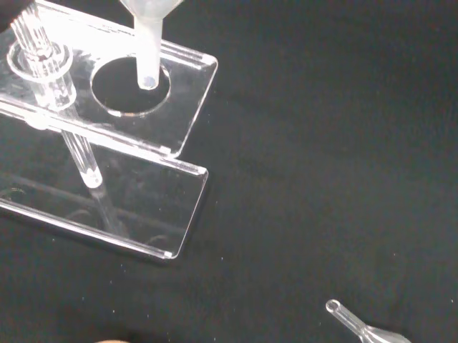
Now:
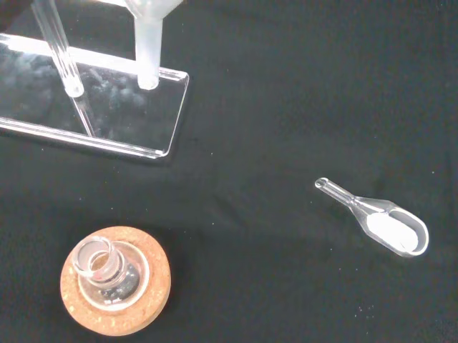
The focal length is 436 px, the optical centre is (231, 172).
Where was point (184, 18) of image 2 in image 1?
[209, 110]
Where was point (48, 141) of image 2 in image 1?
[60, 233]
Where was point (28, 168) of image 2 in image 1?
[36, 260]
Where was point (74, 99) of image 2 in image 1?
[91, 190]
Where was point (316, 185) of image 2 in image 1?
[327, 308]
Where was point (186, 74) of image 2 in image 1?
[205, 170]
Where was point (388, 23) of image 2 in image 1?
[417, 129]
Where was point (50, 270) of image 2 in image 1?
out of view
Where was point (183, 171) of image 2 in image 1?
[190, 276]
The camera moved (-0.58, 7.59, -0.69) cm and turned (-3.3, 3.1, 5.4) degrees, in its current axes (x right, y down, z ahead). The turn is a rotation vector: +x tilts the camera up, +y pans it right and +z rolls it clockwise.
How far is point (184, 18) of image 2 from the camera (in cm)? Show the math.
Match in image 1: (209, 110)
Lens distortion: small
Without the rotation = (209, 110) rotated by (3.3, -3.1, -5.4) degrees = (178, 87)
Shift in y = 87 - 18 = 69 px
Pixels from centre = 87 - 172 = -85 px
Depth = (focal length * move down - pixels from centre * move ahead) / shift = (436 * 7.59 - (-85) * (-0.69)) / 69 = (3309.24 - 58.65) / 69 = 3250.59 / 69 = 47.1 cm
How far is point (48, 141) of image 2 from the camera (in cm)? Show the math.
Match in image 1: (60, 233)
Lens distortion: small
Without the rotation = (60, 233) rotated by (3.3, -3.1, -5.4) degrees = (39, 226)
Shift in y = 226 - 141 = 85 px
Pixels from centre = 226 - 172 = 54 px
Depth = (focal length * move down - pixels from centre * move ahead) / shift = (436 * 7.59 - 54 * (-0.69)) / 85 = (3309.24 - (-37.26)) / 85 = 3346.5 / 85 = 39.4 cm
